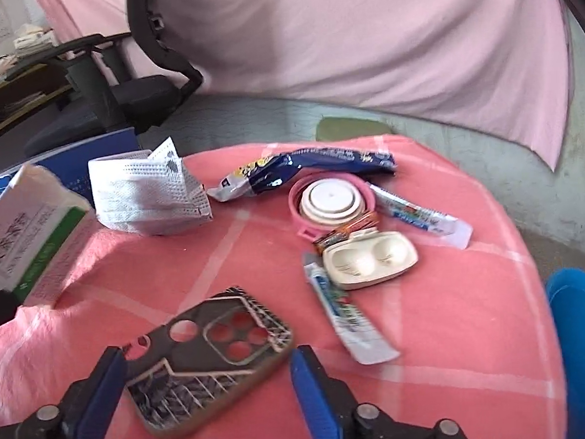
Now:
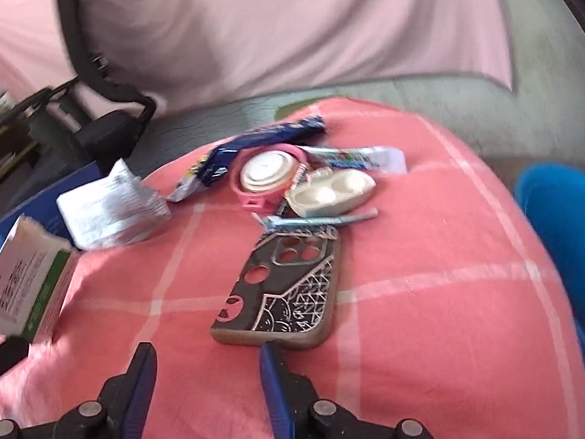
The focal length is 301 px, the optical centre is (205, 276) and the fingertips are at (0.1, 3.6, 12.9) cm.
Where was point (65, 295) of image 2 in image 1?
[71, 268]
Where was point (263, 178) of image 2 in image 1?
[327, 210]
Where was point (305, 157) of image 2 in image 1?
[374, 200]
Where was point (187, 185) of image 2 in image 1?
[236, 186]
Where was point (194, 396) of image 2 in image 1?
out of view
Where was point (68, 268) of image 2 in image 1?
[77, 234]
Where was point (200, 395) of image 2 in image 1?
out of view
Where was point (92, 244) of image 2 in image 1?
[116, 224]
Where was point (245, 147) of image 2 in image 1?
[310, 165]
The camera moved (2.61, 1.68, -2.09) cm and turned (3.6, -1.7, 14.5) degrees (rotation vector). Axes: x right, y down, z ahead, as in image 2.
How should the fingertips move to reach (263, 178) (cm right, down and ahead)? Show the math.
In image 1: (327, 210)
Lens distortion: small
With the camera's turn undone = (327, 210) rotated by (-3.6, 1.7, -14.5) degrees = (317, 199)
Shift in x = 317 − 263 = 54 px
Pixels from centre = 317 − 205 = 112 px
Depth = (focal length × move right − pixels from centre × move ahead) ÷ shift = (301 × 2.61 − 112 × (-2.09)) ÷ 54 = (785.61 − (-234.08)) ÷ 54 = 1019.69 ÷ 54 = 18.9 cm
Right of the camera ≈ 3.9 cm
Down from the camera ≈ -6.5 cm
From the fingertips = (right, down, depth) − fingertips = (3.9, -6.5, 18.9) − (0.1, 3.6, 12.9) = (3.8, -10.1, 6.0) cm
Between the fingers? no
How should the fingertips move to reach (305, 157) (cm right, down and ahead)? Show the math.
In image 1: (374, 200)
Lens distortion: too large to triangulate
Depth by eye ≈ 17.8 cm
Right of the camera ≈ 6.6 cm
Down from the camera ≈ -7.8 cm
From the fingertips = (right, down, depth) − fingertips = (6.6, -7.8, 17.8) − (0.1, 3.6, 12.9) = (6.5, -11.4, 4.9) cm
Between the fingers? no
